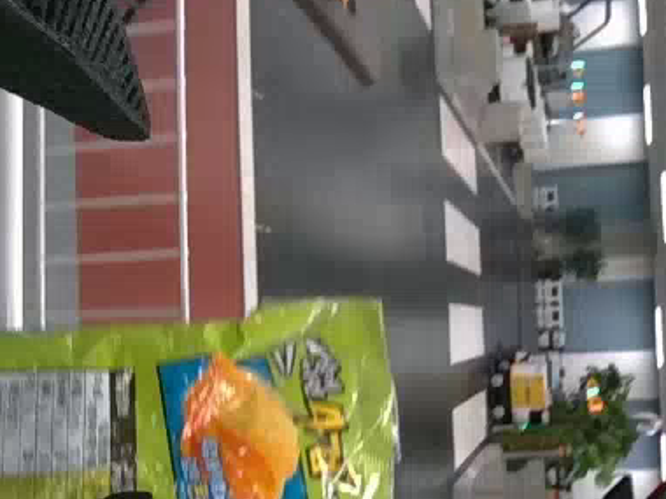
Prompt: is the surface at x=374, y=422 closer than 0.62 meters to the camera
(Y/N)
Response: Y.

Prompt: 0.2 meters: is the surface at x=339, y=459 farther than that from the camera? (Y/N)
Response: Y.

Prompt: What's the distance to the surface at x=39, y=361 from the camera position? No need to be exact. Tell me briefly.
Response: About 0.26 meters from the camera.

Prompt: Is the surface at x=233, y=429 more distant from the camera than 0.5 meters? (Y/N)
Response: N.

